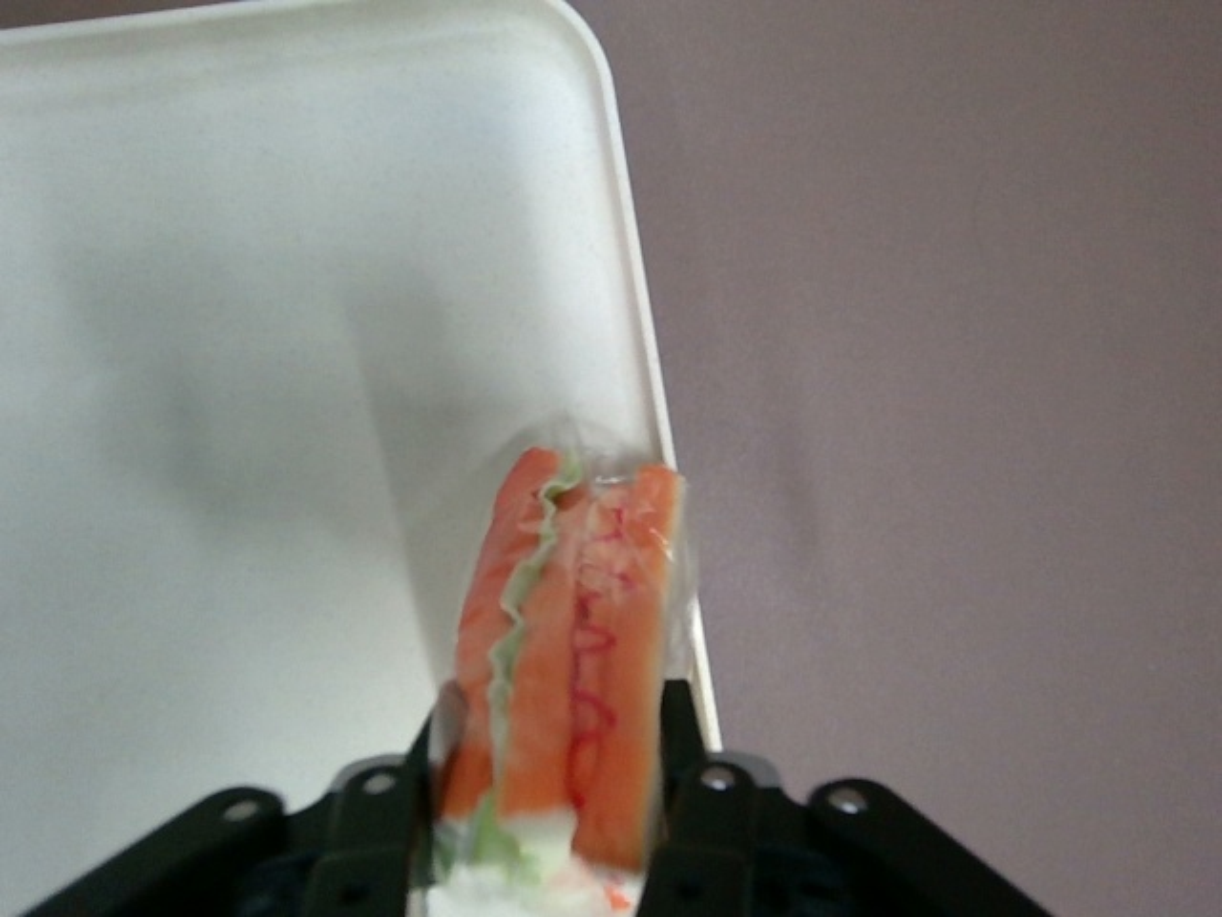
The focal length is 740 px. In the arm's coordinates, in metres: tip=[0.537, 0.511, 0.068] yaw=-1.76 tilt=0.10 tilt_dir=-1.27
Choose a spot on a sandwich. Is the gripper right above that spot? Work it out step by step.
Sandwich: at (568, 640)
Spot straight below the gripper: (573, 712)
Gap right in the picture ≈ -0.001 m
Gap up in the picture ≈ 0.021 m
Picture right, in the arm's axes = (cos(yaw), sin(yaw)) = (cos(-1.76), sin(-1.76)) = (-0.188, -0.982)
Picture up, in the arm's axes = (-sin(yaw), cos(yaw)) = (0.982, -0.188)
Move = gap right * picture right + gap up * picture up = -0.001 * (-0.188, -0.982) + 0.021 * (0.982, -0.188) = (0.021, -0.003) m
New position = tip + move = (0.537, 0.511) + (0.021, -0.003) = (0.558, 0.508) m
Length of the move = sqrt(0.021^2 + (-0.003)^2) = 0.021 m
Lined up (within 0.02 m)? 0.021 >= 0.02, so no
